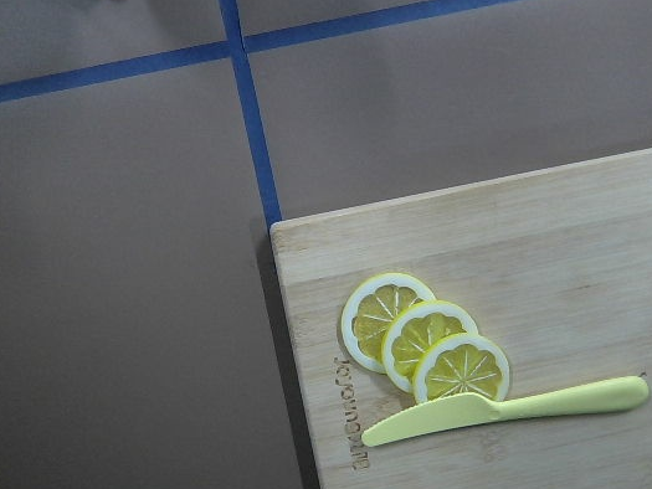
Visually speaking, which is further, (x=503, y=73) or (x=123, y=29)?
(x=503, y=73)

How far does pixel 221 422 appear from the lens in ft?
1.161

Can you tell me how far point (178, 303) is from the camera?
346 mm

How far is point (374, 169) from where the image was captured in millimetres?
349

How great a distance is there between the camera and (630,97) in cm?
35.8

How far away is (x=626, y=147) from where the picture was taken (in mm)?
360

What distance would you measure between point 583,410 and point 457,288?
0.109 meters

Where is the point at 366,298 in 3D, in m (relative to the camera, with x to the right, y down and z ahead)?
(0.024, 0.031, 0.338)

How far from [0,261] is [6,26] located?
0.136 m

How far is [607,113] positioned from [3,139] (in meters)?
0.362

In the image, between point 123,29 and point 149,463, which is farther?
point 149,463

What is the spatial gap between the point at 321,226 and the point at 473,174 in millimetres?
100

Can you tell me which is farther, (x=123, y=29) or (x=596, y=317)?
(x=596, y=317)

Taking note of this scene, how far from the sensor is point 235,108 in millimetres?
339

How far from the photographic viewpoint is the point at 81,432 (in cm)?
34.7

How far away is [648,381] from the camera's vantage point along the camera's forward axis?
0.363 metres

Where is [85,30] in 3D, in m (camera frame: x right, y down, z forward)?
(-0.139, -0.124, 0.327)

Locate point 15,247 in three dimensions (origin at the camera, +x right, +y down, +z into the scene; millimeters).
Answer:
(-182, 2, 335)

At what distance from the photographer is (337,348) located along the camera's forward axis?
343 mm

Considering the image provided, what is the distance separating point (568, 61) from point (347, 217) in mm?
166
